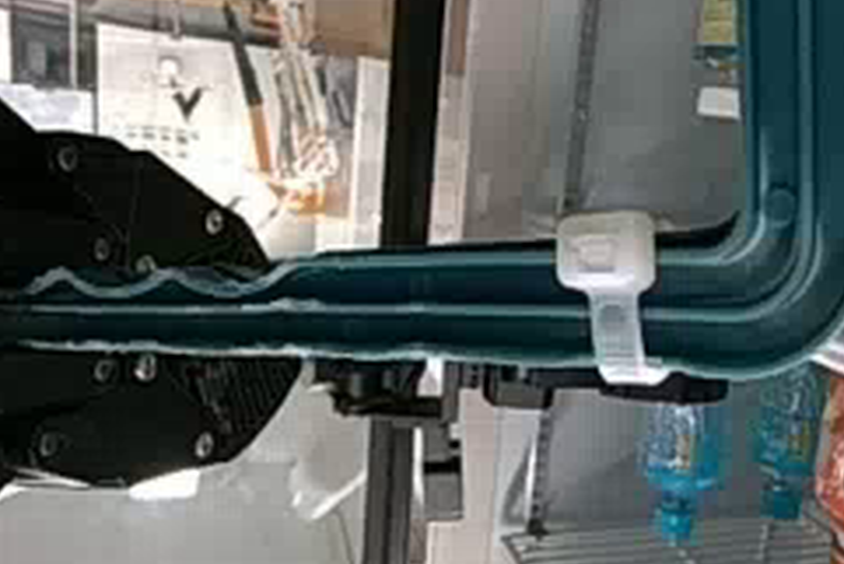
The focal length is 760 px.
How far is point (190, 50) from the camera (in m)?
0.615
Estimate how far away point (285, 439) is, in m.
0.690
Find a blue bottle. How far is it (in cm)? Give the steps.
Position in the image: (688, 425)
Opposite edges: (646, 472), (719, 472)
Apparent size = 719 - 646 = 73 px
Physical size ~ 5.4 cm
Distance from the camera = focal length * physical size / apparent size = 760 * 5.4 / 73 = 56.2 cm
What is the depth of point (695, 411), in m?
0.532
